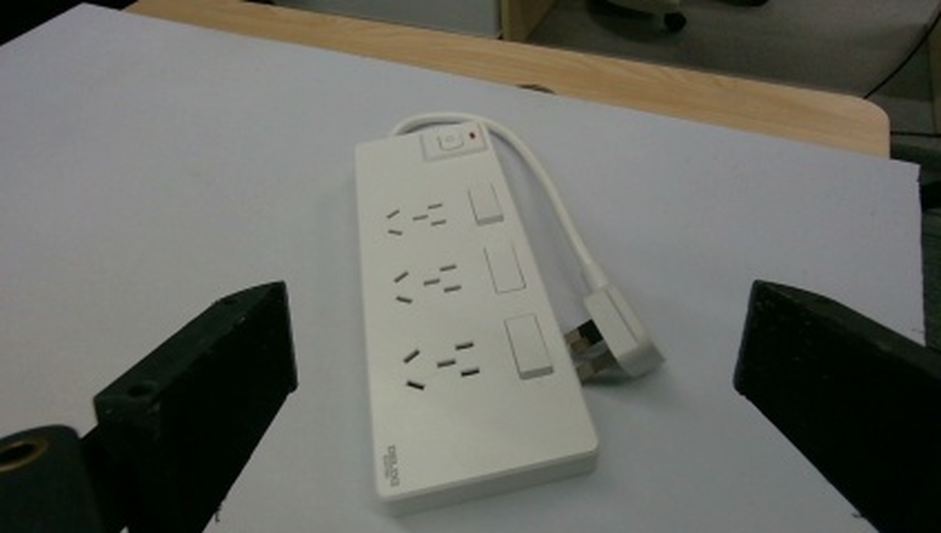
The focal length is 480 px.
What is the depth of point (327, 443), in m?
0.213
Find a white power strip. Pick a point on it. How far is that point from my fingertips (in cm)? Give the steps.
Where the fingertips would meet: at (507, 294), depth ~ 11.2 cm
White power strip: at (482, 418), depth ~ 18.8 cm
Ahead = object depth - fingertip depth = 18.8 - 11.2 = 7.6 cm
Right of the fingertips ~ -0.4 cm
Down from the fingertips ~ 5.3 cm
Straight-line distance = sqrt(ahead**2 + right**2 + down**2) = sqrt(7.6**2 + (-0.4)**2 + 5.3**2) = 9.3 cm
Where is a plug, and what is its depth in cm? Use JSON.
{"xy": [613, 327], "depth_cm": 19.8}
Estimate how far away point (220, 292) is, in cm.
27.2
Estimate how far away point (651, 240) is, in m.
0.265
